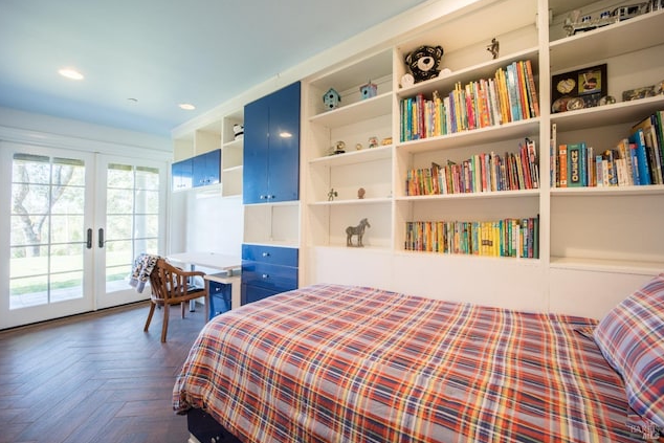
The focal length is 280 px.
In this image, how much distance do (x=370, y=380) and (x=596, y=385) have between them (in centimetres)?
59

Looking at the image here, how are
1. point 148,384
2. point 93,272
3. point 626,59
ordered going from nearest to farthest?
point 626,59
point 148,384
point 93,272

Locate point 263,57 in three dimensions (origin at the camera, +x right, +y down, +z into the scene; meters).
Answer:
(-0.55, -1.33, 2.23)

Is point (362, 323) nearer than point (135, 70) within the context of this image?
Yes

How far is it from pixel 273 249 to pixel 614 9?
8.51 ft

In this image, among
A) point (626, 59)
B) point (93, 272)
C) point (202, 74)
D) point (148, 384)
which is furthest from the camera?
point (93, 272)

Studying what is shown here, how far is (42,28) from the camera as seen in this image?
1857mm

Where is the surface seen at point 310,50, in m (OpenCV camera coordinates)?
(-0.17, -1.33, 2.16)

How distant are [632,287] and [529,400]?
1013 mm

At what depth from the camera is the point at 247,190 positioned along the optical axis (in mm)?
2799

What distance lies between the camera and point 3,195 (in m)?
3.13

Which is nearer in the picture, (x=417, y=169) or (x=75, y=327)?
(x=417, y=169)

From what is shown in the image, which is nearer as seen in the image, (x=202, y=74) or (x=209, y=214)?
(x=202, y=74)

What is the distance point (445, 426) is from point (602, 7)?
85.7 inches

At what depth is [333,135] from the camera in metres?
2.60

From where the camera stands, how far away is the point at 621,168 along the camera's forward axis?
1275 mm

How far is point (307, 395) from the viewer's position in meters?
0.88

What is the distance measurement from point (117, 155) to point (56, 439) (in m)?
3.56

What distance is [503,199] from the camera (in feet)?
5.74

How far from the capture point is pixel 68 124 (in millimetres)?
3560

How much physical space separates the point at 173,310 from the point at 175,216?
1531 mm

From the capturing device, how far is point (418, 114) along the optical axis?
1.84m

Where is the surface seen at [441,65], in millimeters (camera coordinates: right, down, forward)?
(791, -1127, 1997)
